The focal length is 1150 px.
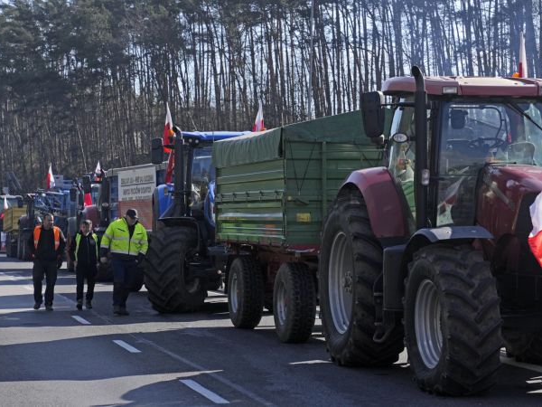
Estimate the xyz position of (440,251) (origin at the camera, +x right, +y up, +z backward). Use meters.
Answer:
(1.42, -0.40, -9.59)

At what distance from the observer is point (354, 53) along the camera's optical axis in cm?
5637

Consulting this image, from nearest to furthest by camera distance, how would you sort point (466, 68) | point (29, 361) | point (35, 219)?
point (29, 361) → point (35, 219) → point (466, 68)

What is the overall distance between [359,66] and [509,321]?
47286 mm

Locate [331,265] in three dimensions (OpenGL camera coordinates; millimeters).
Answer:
(657, -668, -12428)

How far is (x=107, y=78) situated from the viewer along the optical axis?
242 feet

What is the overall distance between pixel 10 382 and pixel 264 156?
5061 mm

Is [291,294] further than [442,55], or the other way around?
[442,55]

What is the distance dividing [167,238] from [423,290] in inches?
368

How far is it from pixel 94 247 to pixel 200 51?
46.7 metres

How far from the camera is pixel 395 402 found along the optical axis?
9.51m

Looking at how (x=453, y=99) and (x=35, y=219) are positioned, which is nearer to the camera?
(x=453, y=99)

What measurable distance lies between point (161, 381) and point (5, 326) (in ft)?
21.7

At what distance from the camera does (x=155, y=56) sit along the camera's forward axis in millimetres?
68834

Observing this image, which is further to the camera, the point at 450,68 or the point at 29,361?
the point at 450,68

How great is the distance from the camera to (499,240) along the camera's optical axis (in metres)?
9.95

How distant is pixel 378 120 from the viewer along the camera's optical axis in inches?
405

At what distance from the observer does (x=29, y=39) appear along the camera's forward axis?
74810 millimetres

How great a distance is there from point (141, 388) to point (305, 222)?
416cm

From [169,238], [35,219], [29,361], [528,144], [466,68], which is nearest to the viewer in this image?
[528,144]

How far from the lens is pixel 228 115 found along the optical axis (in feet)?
216

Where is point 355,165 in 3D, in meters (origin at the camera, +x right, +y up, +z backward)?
(1.06, 0.47, -14.45)

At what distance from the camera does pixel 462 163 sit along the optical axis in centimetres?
1052
